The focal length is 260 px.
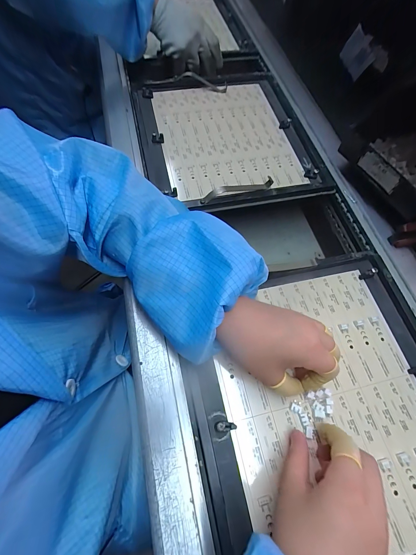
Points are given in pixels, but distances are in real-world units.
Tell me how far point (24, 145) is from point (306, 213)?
43.2 cm

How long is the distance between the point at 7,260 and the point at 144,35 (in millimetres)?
489

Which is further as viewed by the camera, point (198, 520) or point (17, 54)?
point (17, 54)

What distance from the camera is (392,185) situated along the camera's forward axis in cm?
33.8

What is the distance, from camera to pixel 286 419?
0.27 meters

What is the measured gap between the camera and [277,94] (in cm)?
50.8

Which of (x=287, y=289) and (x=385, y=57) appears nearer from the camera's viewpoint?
(x=287, y=289)

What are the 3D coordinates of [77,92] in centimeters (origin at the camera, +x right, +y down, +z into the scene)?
(-28.1, -40.0, 57.1)

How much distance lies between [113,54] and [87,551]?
26.71 inches

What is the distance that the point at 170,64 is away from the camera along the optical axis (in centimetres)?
55.9

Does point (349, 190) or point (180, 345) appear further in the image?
point (349, 190)

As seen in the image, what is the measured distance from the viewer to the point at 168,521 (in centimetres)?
22.2

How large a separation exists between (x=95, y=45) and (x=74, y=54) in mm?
44

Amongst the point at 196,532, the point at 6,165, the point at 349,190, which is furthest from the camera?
the point at 349,190

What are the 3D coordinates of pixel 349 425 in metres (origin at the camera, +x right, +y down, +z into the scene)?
(0.143, 0.149, 0.266)

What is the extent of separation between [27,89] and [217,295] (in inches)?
25.20

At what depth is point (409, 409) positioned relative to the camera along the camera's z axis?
0.28 m

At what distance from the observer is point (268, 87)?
0.53 m

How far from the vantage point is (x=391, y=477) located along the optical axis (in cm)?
24.9

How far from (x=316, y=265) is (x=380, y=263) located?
0.09m

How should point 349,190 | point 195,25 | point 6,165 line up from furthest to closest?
point 195,25 > point 349,190 > point 6,165

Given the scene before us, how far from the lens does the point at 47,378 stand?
208 mm

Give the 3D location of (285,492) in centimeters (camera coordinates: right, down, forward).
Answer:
(6.1, 17.0, 20.8)
